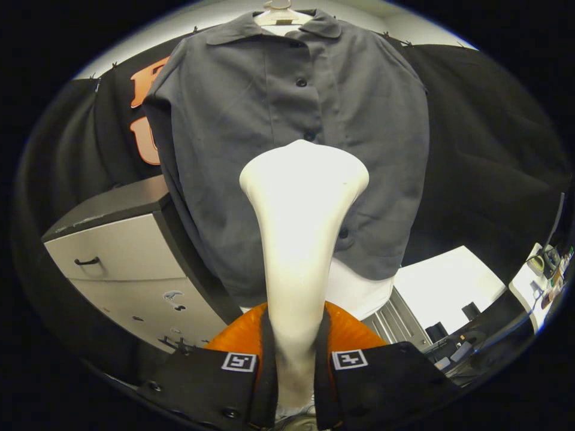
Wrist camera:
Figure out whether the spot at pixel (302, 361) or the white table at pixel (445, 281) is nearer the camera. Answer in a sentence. The spot at pixel (302, 361) is nearer the lens.
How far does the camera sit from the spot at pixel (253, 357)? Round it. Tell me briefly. Estimated at 6 centimetres.
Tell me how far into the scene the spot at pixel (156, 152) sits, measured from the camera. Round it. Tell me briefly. Approximately 78 centimetres.
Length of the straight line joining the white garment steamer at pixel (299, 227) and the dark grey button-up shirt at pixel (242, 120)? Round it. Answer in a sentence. I get 20 centimetres.
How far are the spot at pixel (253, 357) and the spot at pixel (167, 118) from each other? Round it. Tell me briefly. About 28 centimetres.
